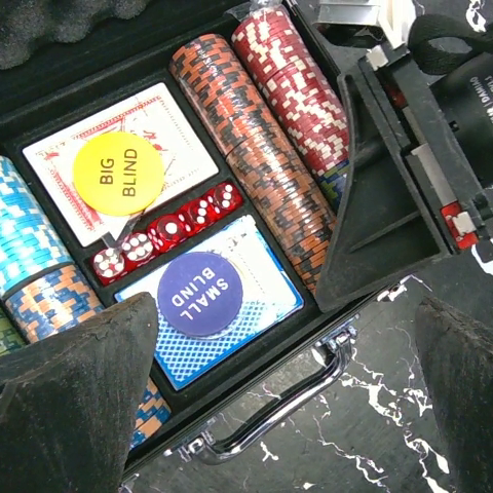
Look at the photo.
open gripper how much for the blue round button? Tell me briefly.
0.047m
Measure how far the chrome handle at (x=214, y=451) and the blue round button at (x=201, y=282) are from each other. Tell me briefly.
Looks like 0.104m.
